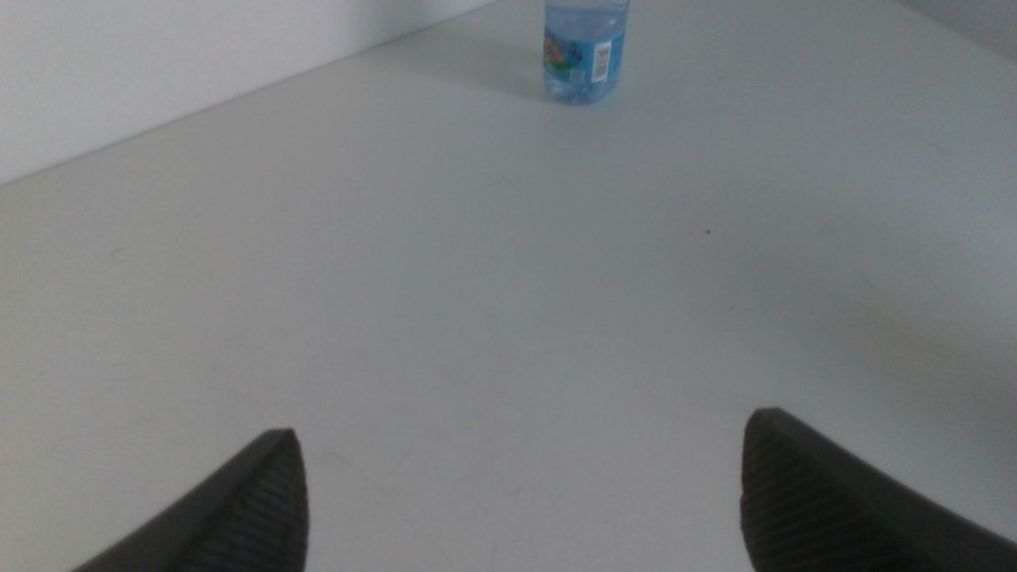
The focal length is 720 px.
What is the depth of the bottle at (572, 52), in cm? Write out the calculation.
Actual size: about 6.2 cm
Edge pixels: (544, 52), (622, 52)
Size in pixels = 622 - 544 = 78 px
Depth = focal length * actual size / size in pixels = 720 * 6.2 / 78 = 57.2 cm
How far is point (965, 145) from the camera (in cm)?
56.6
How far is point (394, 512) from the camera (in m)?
0.384
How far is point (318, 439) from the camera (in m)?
0.412
